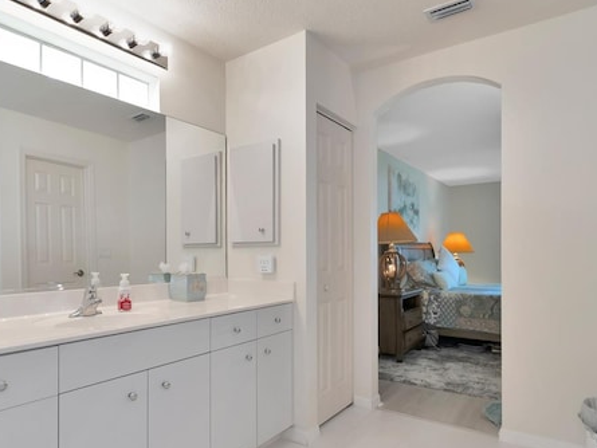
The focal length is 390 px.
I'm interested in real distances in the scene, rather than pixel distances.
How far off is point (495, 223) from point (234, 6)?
7.11 metres

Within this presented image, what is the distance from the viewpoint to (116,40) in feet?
7.00

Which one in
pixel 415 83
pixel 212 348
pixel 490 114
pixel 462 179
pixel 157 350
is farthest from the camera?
pixel 462 179

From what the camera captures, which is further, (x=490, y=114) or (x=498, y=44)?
(x=490, y=114)

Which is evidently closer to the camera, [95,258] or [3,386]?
[3,386]

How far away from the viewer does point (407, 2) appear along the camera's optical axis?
7.27ft

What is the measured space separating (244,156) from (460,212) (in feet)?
22.2

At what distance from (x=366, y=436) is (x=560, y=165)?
1948 millimetres

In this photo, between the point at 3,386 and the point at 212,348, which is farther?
the point at 212,348

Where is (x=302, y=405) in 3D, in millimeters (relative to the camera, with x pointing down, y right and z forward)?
(1095, 16, 2325)

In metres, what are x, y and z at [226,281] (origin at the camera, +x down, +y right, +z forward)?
(0.39, -0.50, 2.62)

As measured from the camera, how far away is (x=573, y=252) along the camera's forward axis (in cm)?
235

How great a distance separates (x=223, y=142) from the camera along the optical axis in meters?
2.69

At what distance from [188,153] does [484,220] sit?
7017 millimetres

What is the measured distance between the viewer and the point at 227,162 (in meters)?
2.67

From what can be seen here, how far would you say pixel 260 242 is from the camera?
249cm

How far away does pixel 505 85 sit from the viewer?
2.60 m

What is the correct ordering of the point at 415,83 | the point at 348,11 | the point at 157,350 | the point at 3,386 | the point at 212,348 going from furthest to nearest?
the point at 415,83 → the point at 348,11 → the point at 212,348 → the point at 157,350 → the point at 3,386

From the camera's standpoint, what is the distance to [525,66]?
2.54 m

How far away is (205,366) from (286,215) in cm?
104

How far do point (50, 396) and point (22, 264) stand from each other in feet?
2.45

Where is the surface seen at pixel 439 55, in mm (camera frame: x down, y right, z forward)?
(-1110, 917, 2803)

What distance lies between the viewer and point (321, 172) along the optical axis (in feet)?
8.69
